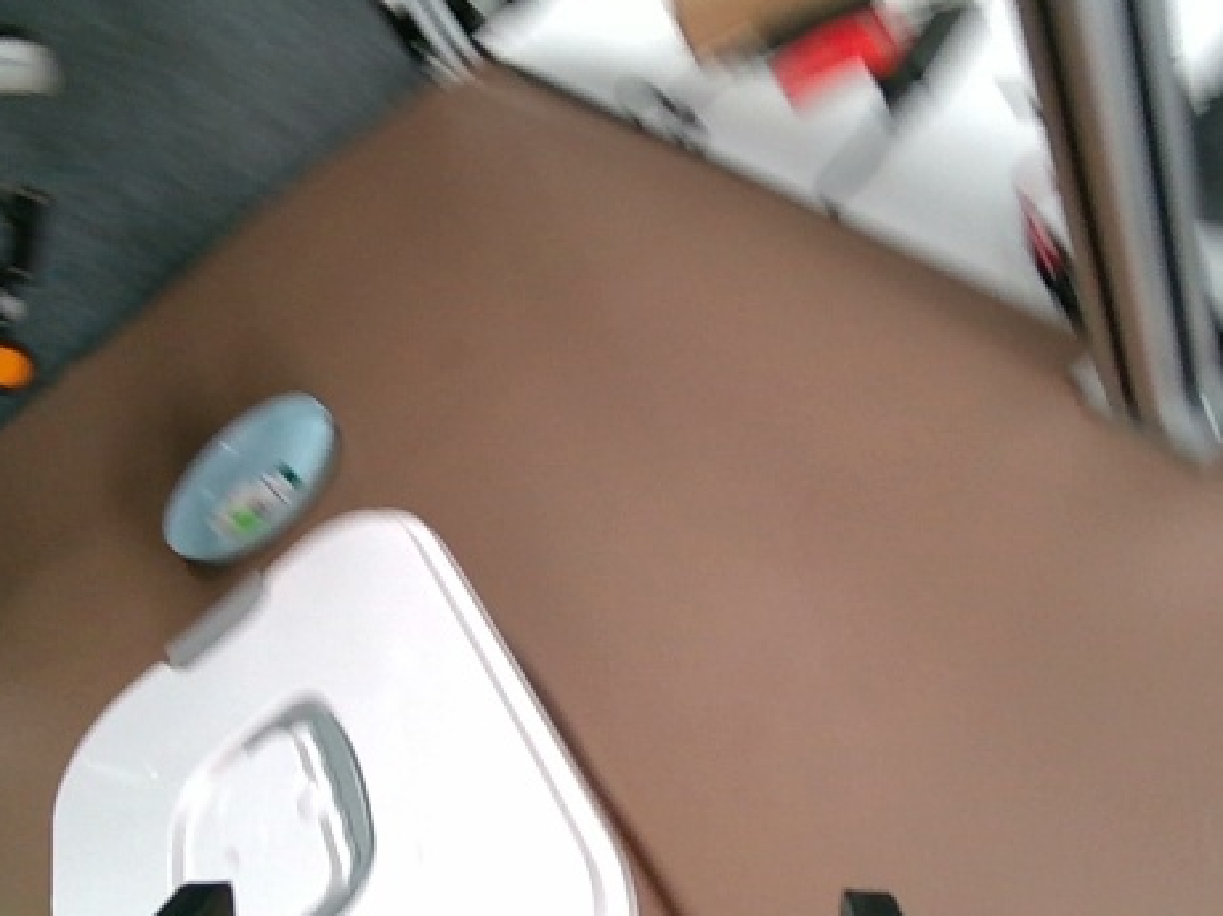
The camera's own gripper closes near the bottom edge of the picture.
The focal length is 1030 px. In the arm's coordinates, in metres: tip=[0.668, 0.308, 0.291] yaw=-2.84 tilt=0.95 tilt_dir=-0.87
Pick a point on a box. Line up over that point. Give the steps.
Box: at (372, 882)
Spot straight below the gripper: below the picture
Offset right in the picture: about -0.169 m
Offset up in the picture: about 0.096 m
Picture right, in the arm's axes = (cos(yaw), sin(yaw)) = (cos(-2.84), sin(-2.84)) = (-0.955, -0.297)
Picture up, in the arm's axes = (-sin(yaw), cos(yaw)) = (0.297, -0.955)
Move = offset right * picture right + offset up * picture up = -0.169 * (-0.955, -0.297) + 0.096 * (0.297, -0.955) = (0.190, -0.041) m
New position = tip + move = (0.668, 0.308) + (0.190, -0.041) = (0.858, 0.267) m
Length of the move = sqrt(0.190^2 + (-0.041)^2) = 0.194 m
Lined up to begin with (within 0.02 m)? 0.194 >= 0.02, so no
